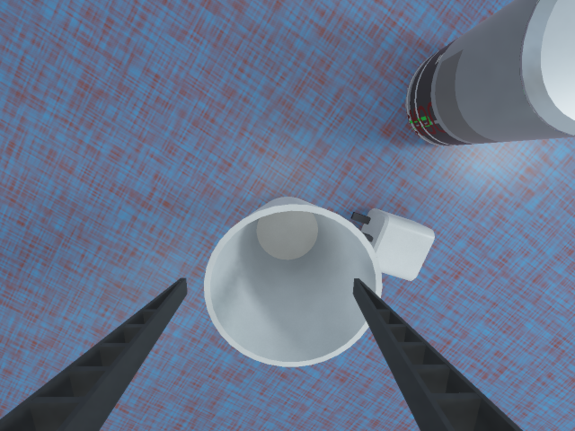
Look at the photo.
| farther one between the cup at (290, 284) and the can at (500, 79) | the cup |
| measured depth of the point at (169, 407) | 27.0 centimeters |
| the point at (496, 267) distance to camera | 24.6 centimeters |
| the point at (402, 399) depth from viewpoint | 27.7 centimeters |
